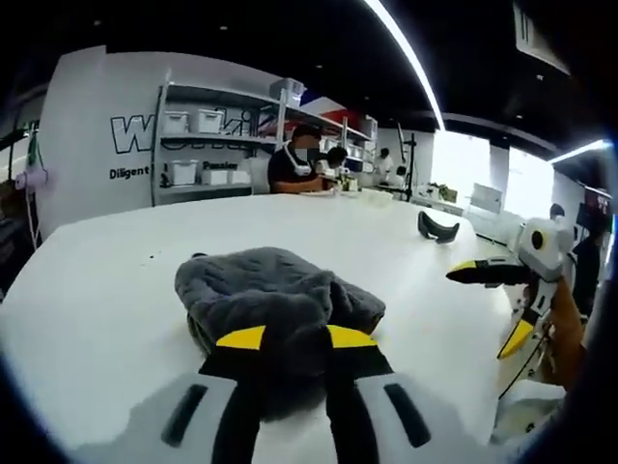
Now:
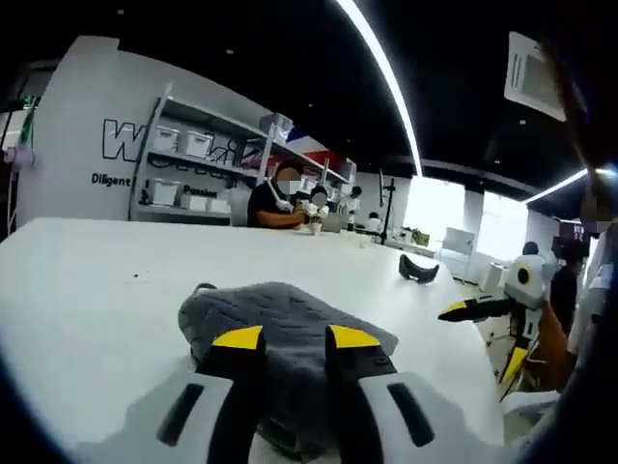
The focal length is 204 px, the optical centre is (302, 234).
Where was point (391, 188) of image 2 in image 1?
[412, 144]
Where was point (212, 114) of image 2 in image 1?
[219, 90]
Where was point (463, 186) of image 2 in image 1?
[487, 140]
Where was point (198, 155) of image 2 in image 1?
[212, 131]
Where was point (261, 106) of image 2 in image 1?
[268, 74]
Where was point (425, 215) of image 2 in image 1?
[451, 170]
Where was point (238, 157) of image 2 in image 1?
[254, 126]
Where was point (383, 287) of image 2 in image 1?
[401, 248]
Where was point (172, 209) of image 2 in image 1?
[194, 187]
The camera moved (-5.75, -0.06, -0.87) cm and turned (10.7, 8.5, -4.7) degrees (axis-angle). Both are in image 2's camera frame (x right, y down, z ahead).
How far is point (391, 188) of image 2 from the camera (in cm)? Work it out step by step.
Same point in image 1: (412, 144)
Lens distortion: too large to triangulate
Depth by eye ≈ 209.8 cm
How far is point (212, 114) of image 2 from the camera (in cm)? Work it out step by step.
Same point in image 1: (219, 90)
Lens distortion: too large to triangulate
Depth by eye ≈ 181.1 cm
